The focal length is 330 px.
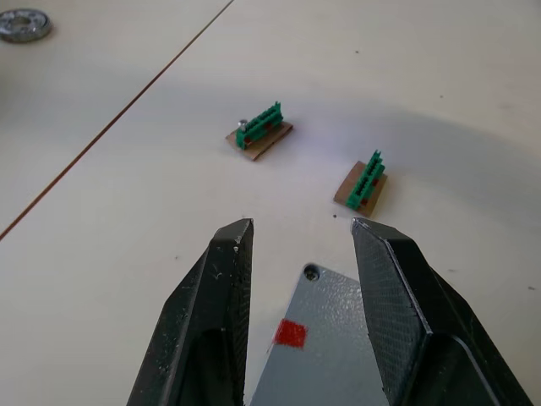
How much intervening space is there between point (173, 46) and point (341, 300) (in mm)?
299

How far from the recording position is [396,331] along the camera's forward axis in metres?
0.069

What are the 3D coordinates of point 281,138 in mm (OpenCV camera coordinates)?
(9, -52, 269)

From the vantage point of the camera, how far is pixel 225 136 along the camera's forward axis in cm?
26.5

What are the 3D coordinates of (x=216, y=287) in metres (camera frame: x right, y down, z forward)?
(-0.011, 0.017, 0.066)

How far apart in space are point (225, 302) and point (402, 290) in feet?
0.116

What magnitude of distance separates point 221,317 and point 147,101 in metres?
0.261

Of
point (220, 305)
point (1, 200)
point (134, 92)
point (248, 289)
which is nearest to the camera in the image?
point (220, 305)

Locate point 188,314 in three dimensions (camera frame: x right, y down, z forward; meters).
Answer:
(-0.016, 0.021, 0.063)

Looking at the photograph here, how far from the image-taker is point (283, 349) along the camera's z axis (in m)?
0.128

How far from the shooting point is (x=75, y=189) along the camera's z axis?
224 mm

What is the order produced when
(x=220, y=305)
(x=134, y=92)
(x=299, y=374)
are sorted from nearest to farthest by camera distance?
(x=220, y=305)
(x=299, y=374)
(x=134, y=92)

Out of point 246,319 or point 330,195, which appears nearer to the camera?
point 246,319

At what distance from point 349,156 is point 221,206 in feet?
0.364

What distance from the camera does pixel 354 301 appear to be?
14.2 cm

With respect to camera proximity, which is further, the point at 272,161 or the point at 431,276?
the point at 272,161

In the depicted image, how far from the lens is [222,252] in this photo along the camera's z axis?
7.4 centimetres

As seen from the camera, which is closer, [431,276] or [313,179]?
[431,276]

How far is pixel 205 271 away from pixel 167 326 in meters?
0.013

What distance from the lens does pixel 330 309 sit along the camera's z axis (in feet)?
0.454

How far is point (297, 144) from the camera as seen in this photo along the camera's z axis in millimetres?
267

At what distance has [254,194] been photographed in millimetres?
236
